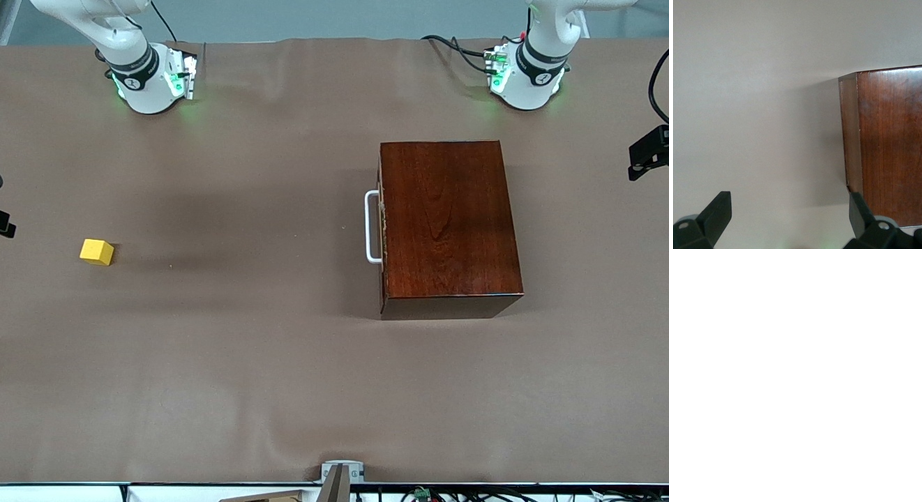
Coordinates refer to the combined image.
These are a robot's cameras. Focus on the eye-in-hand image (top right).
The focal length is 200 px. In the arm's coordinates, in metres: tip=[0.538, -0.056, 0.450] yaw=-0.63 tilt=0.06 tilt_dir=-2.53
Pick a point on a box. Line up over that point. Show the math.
Box: pixel (909, 145)
Going straight down, the gripper lands at: (802, 125)
Offset right in the picture ≈ 0.221 m
Offset up in the picture ≈ -0.017 m
Picture right, in the arm's axes = (cos(yaw), sin(yaw)) = (cos(-0.63), sin(-0.63)) = (0.808, -0.589)
Picture up, in the arm's axes = (-sin(yaw), cos(yaw)) = (0.589, 0.808)
Move = offset right × picture right + offset up × picture up = 0.221 × (0.808, -0.589) + (-0.017) × (0.589, 0.808) = (0.169, -0.144) m
Target = tip + move = (0.538, -0.056) + (0.169, -0.144) = (0.707, -0.200) m
Length of the move = √(0.169² + (-0.144)²) = 0.222 m
Lined up before the move (within 0.02 m)? 0.222 ≥ 0.02, so no
